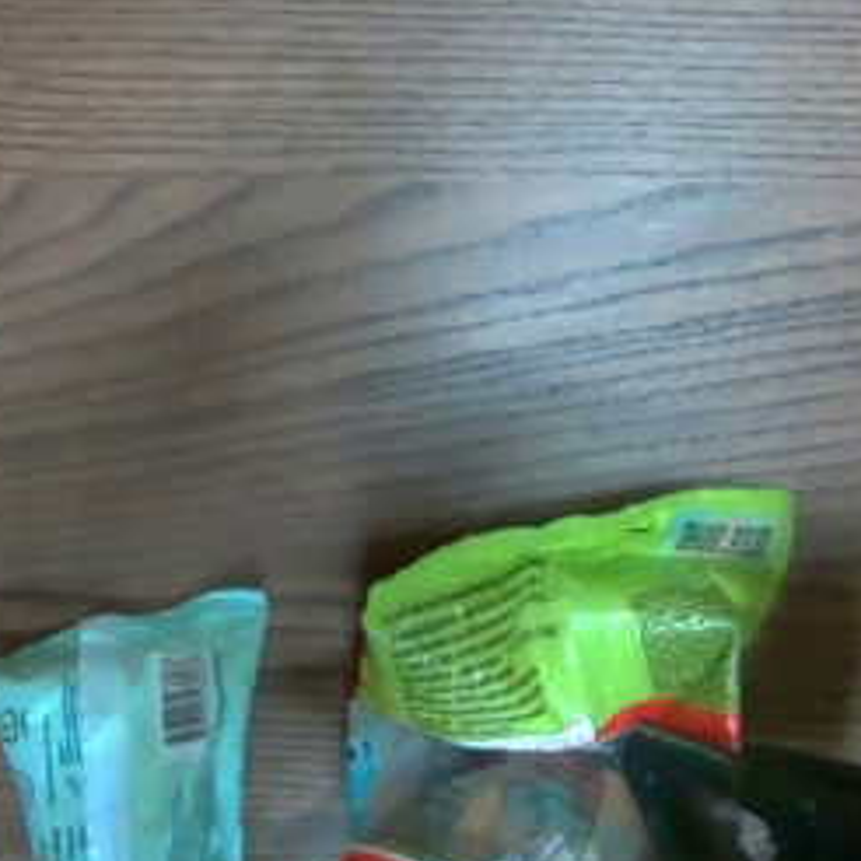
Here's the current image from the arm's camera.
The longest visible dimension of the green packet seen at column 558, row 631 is 11.5 cm.
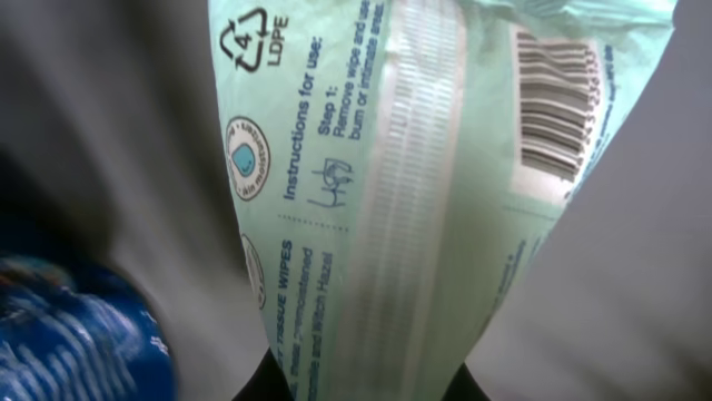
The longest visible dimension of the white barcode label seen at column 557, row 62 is 3.8 cm.
